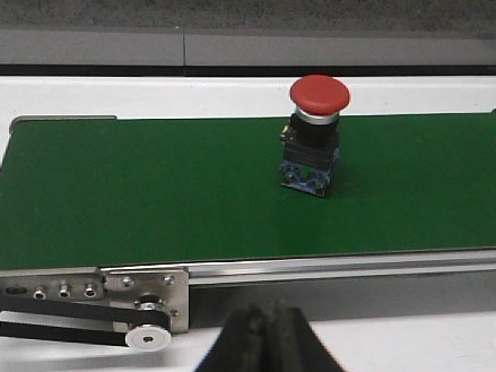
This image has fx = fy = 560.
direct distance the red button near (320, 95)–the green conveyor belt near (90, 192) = 167 millimeters.
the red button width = 37 millimeters.
